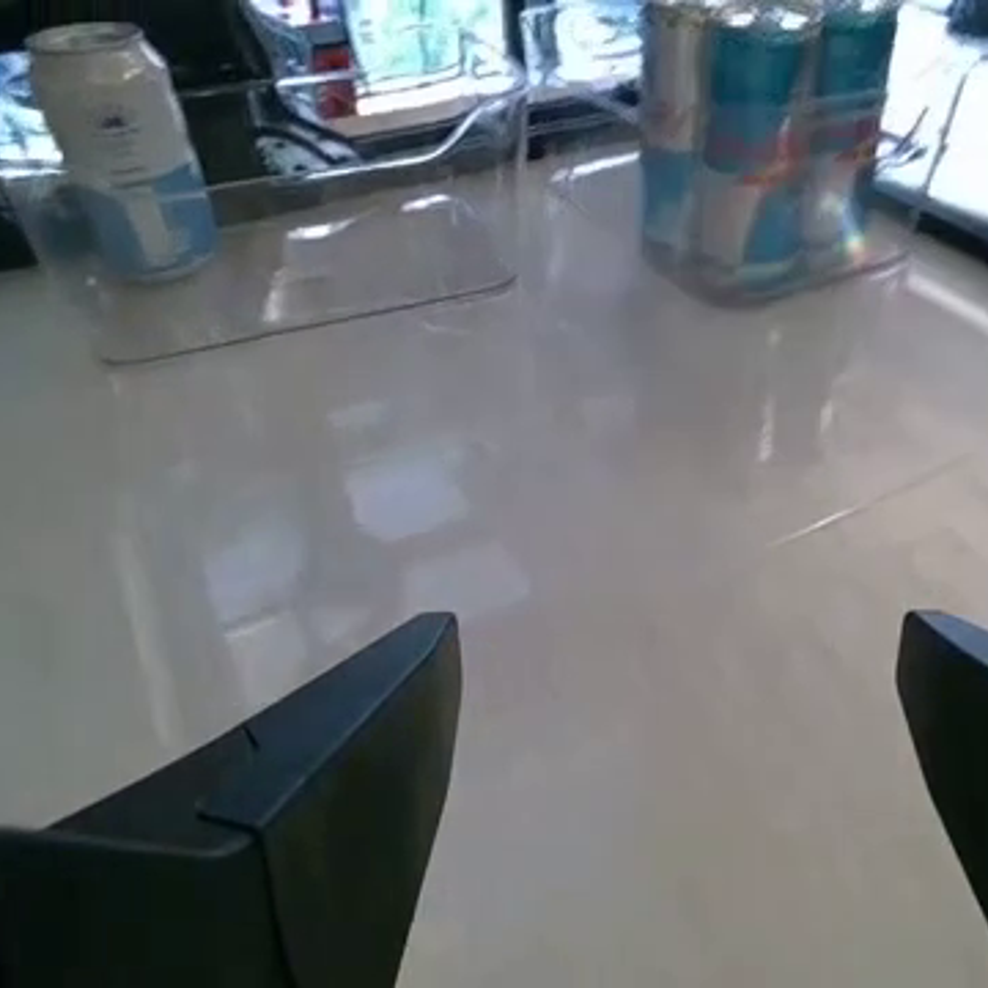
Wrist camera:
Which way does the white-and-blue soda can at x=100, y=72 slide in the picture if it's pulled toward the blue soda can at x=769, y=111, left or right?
right
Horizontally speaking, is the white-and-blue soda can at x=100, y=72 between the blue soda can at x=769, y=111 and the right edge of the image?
no
